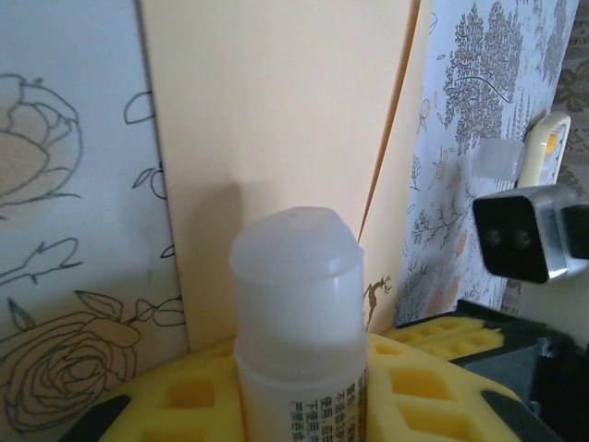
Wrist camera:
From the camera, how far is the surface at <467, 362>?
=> Somewhere near 0.130 m.
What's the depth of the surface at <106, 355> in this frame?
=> Roughly 0.066 m.
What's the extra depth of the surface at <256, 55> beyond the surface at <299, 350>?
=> 0.021 m more distance.
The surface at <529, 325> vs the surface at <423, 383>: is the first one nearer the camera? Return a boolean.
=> false
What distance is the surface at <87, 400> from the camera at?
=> That's 0.065 m.
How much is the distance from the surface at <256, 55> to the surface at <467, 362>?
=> Around 0.124 m, point to point.
